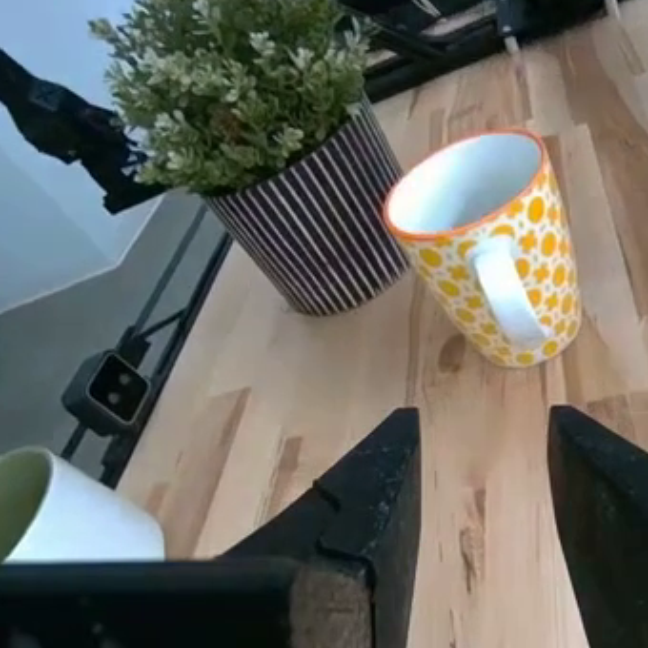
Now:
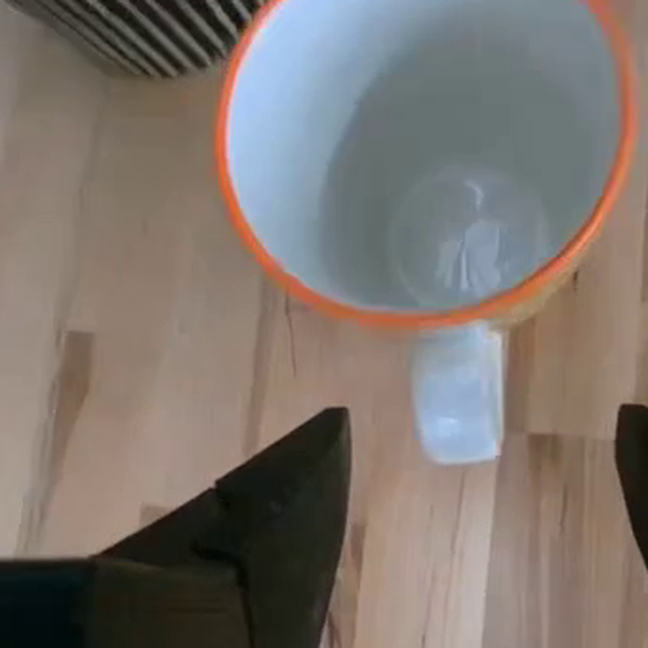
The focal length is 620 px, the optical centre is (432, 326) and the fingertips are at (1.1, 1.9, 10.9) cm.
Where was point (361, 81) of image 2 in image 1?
[450, 215]
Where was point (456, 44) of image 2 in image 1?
[491, 188]
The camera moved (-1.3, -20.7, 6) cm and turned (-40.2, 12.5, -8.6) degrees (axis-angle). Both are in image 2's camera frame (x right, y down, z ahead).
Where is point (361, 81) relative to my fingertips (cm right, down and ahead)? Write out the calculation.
Same point in image 1: (450, 215)
Lens distortion: small
With the camera's turn undone = (450, 215) rotated by (40.2, -12.5, 8.6) degrees = (352, -438)
Parallax in y = -438 - 81 = -519 px
Pixels from centre = -438 - 326 = -764 px
Depth = (focal length * move down - pixels from centre * move ahead) / parallax = (620 * (-20.7) - (-764) * 6) / (-519) = (-12834 - (-4584)) / (-519) = -8250 / (-519) = 15.9 cm
Right of the camera = (x - centre x) * depth / focal length = (361 - 432) * 15.9 / 620 = -1.8 cm
Down from the camera = (y - centre y) * depth / focal length = (81 - 326) * 15.9 / 620 = -6.3 cm
Offset = (right, down, depth) - fingertips = (-1.8, -6.3, 15.9) - (1.1, 1.9, 10.9) = (-2.9, -8.2, 5.0) cm
Between the fingers? no
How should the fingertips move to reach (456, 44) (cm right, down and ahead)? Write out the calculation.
Same point in image 1: (491, 188)
Lens distortion: small
With the camera's turn undone = (491, 188) rotated by (40.2, -12.5, 8.6) degrees = (423, -479)
Parallax in y = -479 - 44 = -523 px
Pixels from centre = -479 - 326 = -805 px
Depth = (focal length * move down - pixels from centre * move ahead) / parallax = (620 * (-20.7) - (-805) * 6) / (-523) = (-12834 - (-4830)) / (-523) = -8004 / (-523) = 15.3 cm
Right of the camera = (x - centre x) * depth / focal length = (456 - 432) * 15.3 / 620 = 0.6 cm
Down from the camera = (y - centre y) * depth / focal length = (44 - 326) * 15.3 / 620 = -7.0 cm
Offset = (right, down, depth) - fingertips = (0.6, -7.0, 15.3) - (1.1, 1.9, 10.9) = (-0.5, -8.9, 4.4) cm
Between the fingers? no
